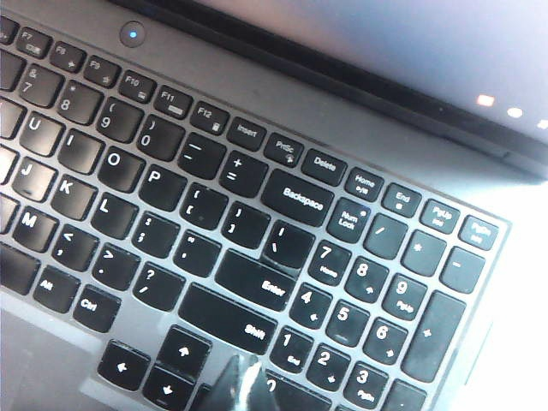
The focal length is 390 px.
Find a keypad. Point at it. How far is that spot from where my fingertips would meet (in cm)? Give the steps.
Where the fingertips would meet: pixel (242, 355), depth ≈ 9.6 cm
Keypad: pixel (257, 240), depth ≈ 15.9 cm
Forward = object depth - fingertip depth = 15.9 - 9.6 = 6.3 cm
Right of the fingertips ≈ 0.0 cm
Down from the fingertips ≈ -2.3 cm
Straight-line distance = sqrt(forward^2 + right^2 + down^2) = sqrt(6.3^2 + 0.0^2 + (-2.3)^2) = 6.7 cm
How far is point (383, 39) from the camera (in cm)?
11.7
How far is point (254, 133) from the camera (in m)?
0.160
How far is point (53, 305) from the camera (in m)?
0.163
